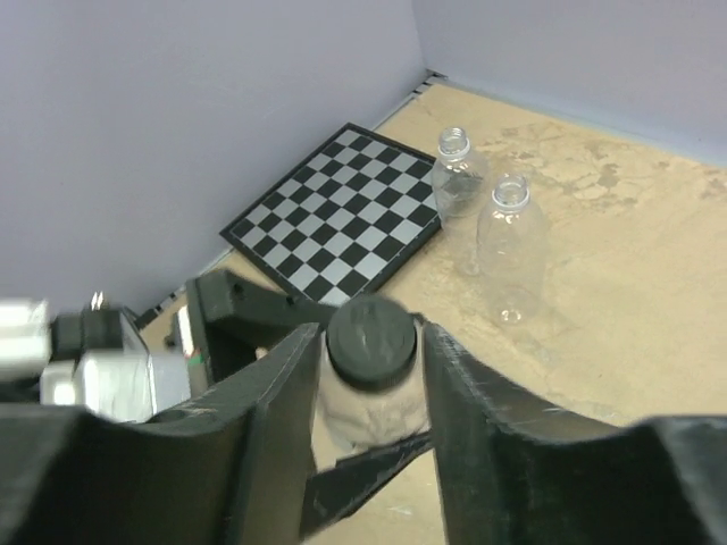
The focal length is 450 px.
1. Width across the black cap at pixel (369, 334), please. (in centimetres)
Maybe 2.8 centimetres.
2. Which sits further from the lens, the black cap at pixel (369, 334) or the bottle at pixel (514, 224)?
That would be the bottle.
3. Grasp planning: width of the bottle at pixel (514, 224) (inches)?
2.6 inches
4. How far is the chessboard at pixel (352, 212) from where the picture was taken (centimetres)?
68.8 centimetres from the camera.
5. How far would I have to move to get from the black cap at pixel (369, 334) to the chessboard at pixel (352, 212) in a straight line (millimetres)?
Approximately 560 millimetres.
